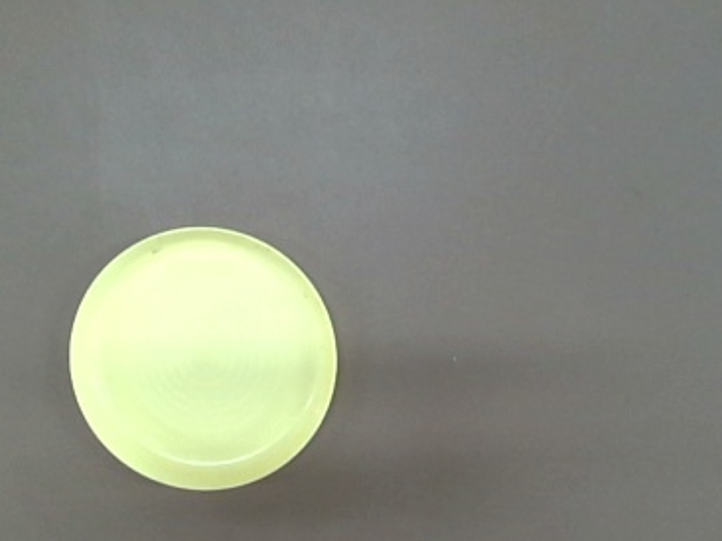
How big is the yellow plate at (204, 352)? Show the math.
Actual span ≈ 18.8 cm
Edge pixels: (70, 358), (336, 358)
Span in pixels = 336 - 70 = 266 px
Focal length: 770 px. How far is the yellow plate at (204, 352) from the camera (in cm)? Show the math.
Distance = focal length * actual span / span in pixels = 770 * 18.8 / 266 = 54.4 cm
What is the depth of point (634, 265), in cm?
53.9
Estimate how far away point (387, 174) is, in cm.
52.9
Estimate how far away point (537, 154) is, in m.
0.527
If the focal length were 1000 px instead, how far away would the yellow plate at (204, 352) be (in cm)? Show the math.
Distance = focal length * actual span / span in pixels = 1000 * 18.8 / 266 = 70.7 cm
